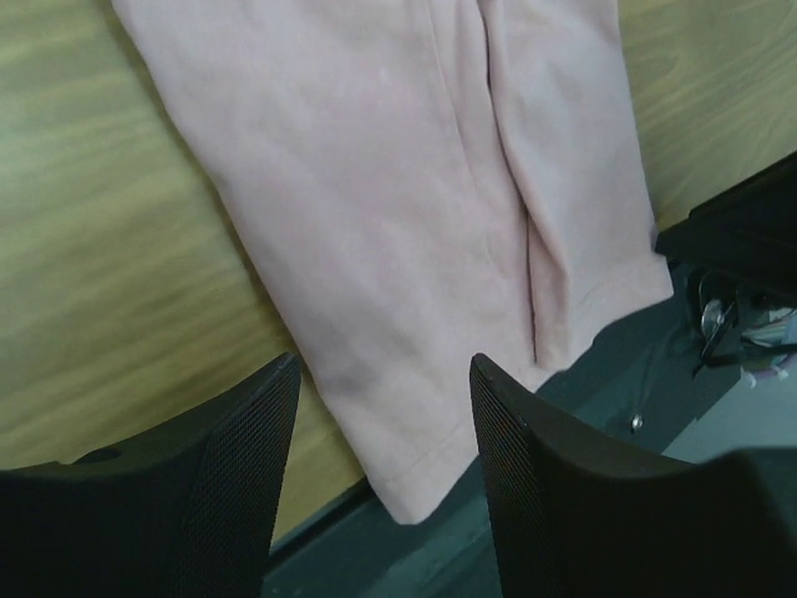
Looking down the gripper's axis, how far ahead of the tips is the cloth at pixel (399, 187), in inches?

3.4

